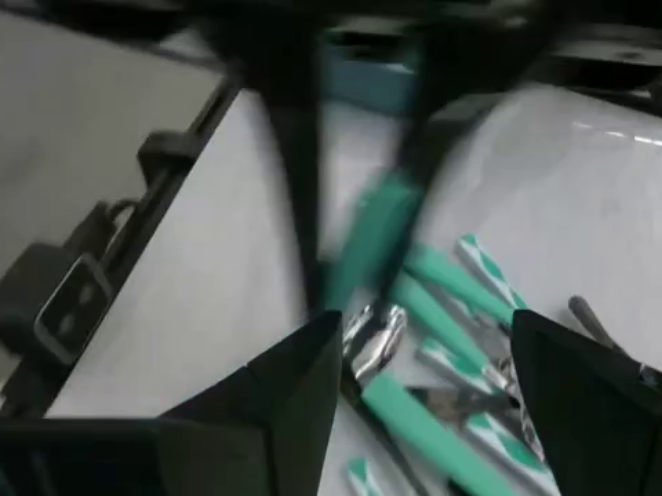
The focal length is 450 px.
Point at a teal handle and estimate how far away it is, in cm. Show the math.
Location: (397, 408)
Edge pixels: (425, 455), (448, 430)
Span in pixels = √((448 − 425)² + (455 − 430)²) = 34 px
True span ≈ 1.7 cm
Depth = focal length × true span ÷ span in pixels = 450 × 1.7 ÷ 34 = 22.5 cm
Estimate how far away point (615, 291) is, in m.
0.350
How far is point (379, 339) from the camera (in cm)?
25.6
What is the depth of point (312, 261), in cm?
11.2
